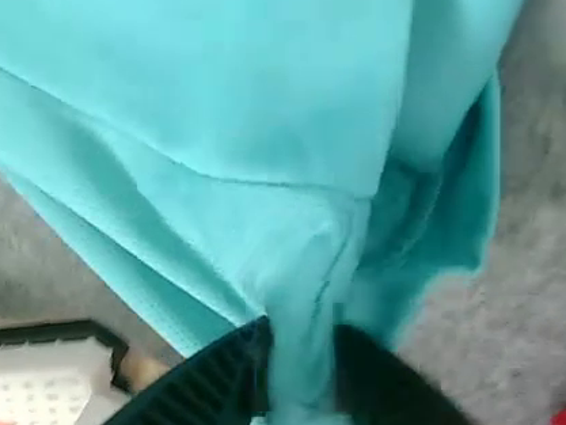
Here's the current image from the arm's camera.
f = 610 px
Comparing point [551, 148] and point [528, 364], the smaller distance from the camera belongs to point [551, 148].
Comparing point [546, 42] and point [540, 241], the smaller distance from the camera belongs to point [546, 42].
Comparing point [71, 340] and point [493, 276], the smaller distance from the camera belongs to point [493, 276].
The depth at point [411, 355] is 21 cm.
